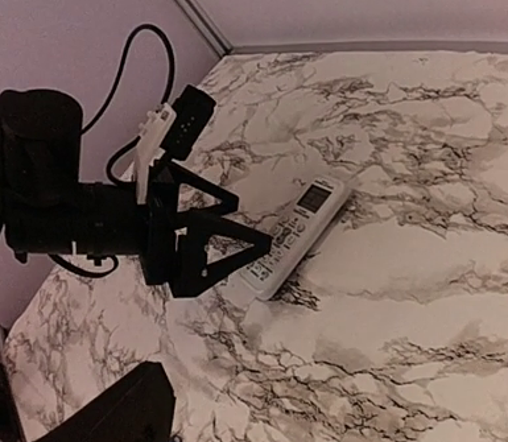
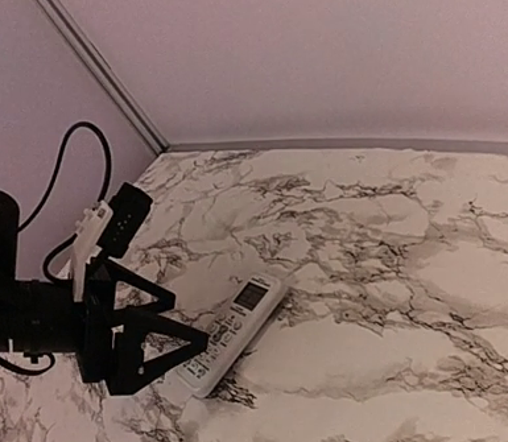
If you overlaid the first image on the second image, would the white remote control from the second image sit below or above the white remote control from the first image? below
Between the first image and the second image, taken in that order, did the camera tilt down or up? up
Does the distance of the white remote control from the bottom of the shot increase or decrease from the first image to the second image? decrease
